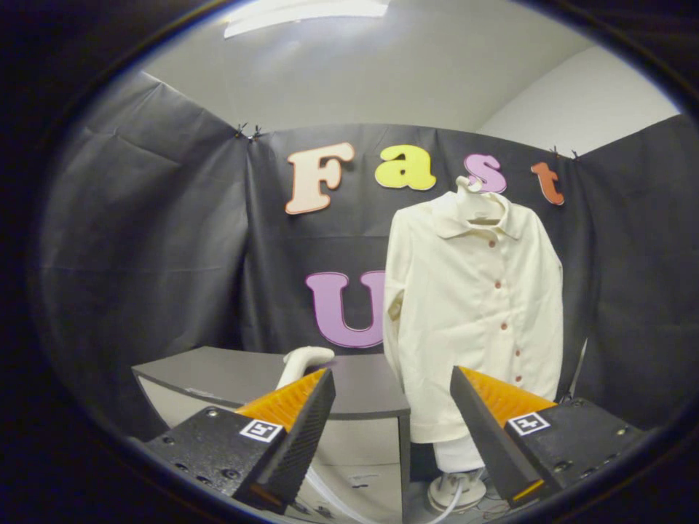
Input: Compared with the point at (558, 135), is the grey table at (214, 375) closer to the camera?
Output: Yes.
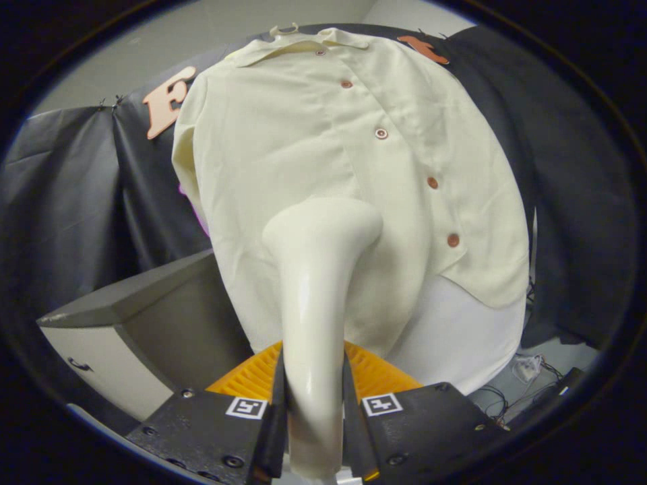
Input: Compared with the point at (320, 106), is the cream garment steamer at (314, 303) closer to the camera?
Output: Yes.
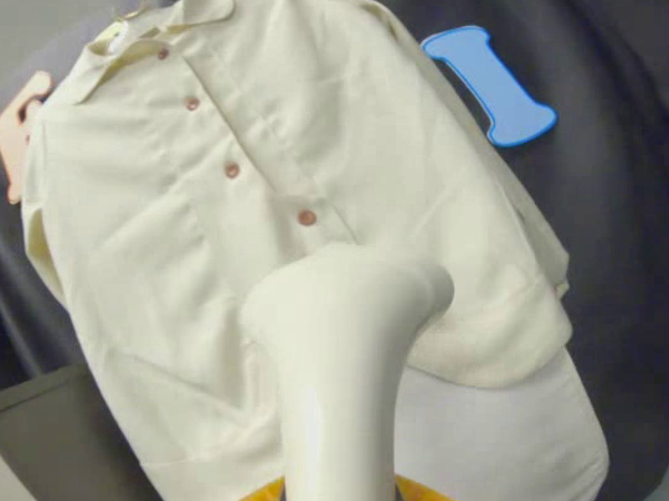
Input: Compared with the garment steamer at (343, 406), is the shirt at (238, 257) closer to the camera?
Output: No.
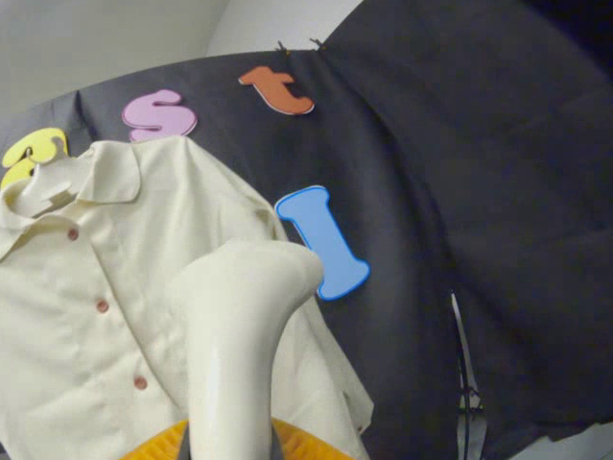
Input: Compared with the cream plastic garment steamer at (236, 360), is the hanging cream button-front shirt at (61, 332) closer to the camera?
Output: No.
